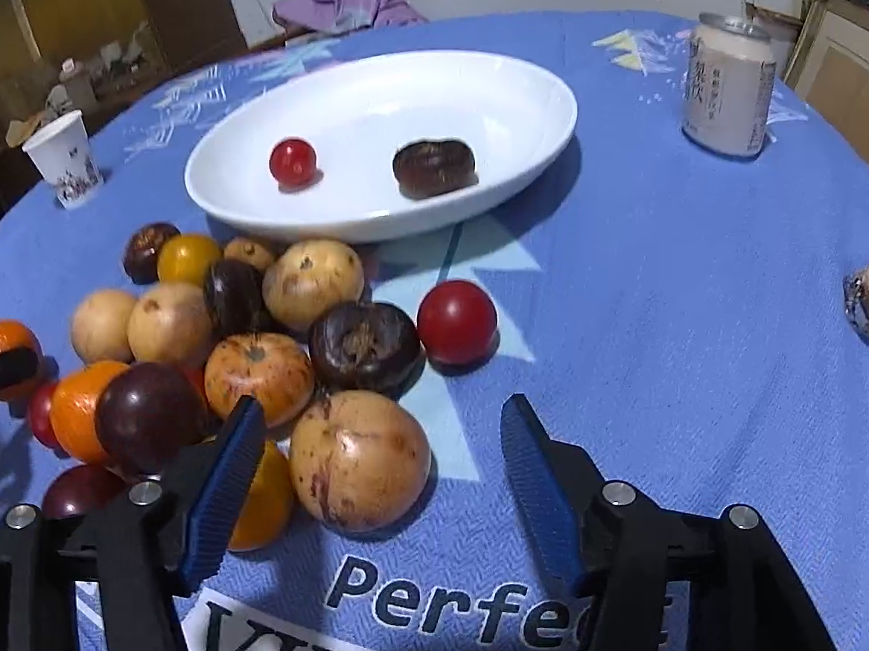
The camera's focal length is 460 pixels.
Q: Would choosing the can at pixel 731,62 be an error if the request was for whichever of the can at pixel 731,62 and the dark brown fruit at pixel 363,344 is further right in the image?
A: No
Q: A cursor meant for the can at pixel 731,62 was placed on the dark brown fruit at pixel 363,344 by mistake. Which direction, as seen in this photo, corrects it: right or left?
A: Right
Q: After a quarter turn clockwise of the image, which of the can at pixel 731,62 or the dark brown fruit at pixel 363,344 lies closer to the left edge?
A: The dark brown fruit
